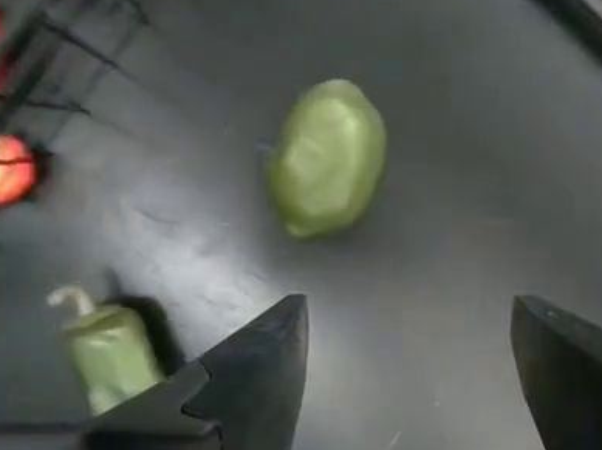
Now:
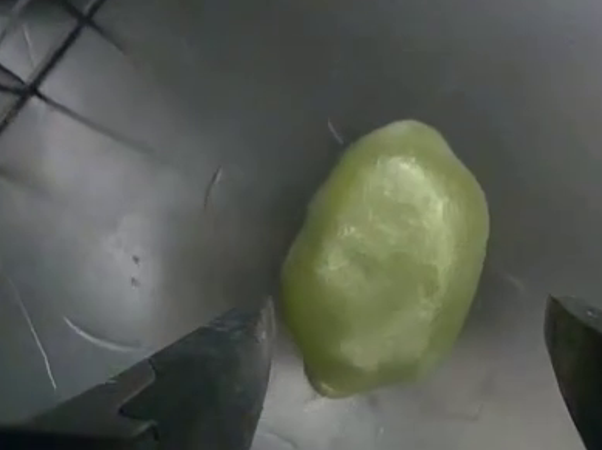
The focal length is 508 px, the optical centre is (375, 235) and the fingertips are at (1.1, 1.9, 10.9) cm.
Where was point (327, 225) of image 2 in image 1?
[290, 137]
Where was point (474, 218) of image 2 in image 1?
[374, 132]
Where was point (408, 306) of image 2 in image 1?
[336, 179]
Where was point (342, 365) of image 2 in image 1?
[301, 215]
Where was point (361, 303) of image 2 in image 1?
[310, 178]
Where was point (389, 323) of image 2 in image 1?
[326, 189]
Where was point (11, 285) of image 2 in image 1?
[98, 184]
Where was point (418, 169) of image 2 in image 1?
[343, 105]
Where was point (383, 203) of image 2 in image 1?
[320, 122]
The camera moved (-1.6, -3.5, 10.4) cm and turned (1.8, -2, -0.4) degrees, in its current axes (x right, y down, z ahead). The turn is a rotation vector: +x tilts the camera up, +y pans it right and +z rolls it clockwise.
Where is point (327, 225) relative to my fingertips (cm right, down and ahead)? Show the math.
Match in image 1: (290, 137)
Lens distortion: small
With the camera's turn undone = (290, 137) rotated by (-1.8, 2, 0.4) degrees = (309, 153)
Disparity in y = 153 - 225 = -72 px
Pixels from centre = 153 - 235 = -82 px
Depth = (focal length * move down - pixels from centre * move ahead) / disparity = (508 * (-3.5) - (-82) * 10.4) / (-72) = (-1778 - (-852.8)) / (-72) = -925.2 / (-72) = 12.9 cm
Right of the camera = (x - centre x) * depth / focal length = (327 - 375) * 12.9 / 508 = -1.2 cm
Down from the camera = (y - centre y) * depth / focal length = (225 - 235) * 12.9 / 508 = -0.3 cm
From the fingertips = (right, down, depth) - fingertips = (-1.2, -0.3, 12.9) - (1.1, 1.9, 10.9) = (-2.3, -2.2, 2.0) cm
Between the fingers? no
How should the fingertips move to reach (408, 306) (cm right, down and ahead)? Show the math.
Match in image 1: (336, 179)
Lens distortion: small
With the camera's turn undone = (336, 179) rotated by (-1.8, 2, 0.4) degrees = (354, 195)
Disparity in y = 195 - 306 = -111 px
Pixels from centre = 195 - 235 = -40 px
Depth = (focal length * move down - pixels from centre * move ahead) / disparity = (508 * (-3.5) - (-40) * 10.4) / (-111) = (-1778 - (-416)) / (-111) = -1362 / (-111) = 12.3 cm
Right of the camera = (x - centre x) * depth / focal length = (408 - 375) * 12.3 / 508 = 0.8 cm
Down from the camera = (y - centre y) * depth / focal length = (306 - 235) * 12.3 / 508 = 1.7 cm
From the fingertips = (right, down, depth) - fingertips = (0.8, 1.7, 12.3) - (1.1, 1.9, 10.9) = (-0.3, -0.2, 1.4) cm
Between the fingers? maybe
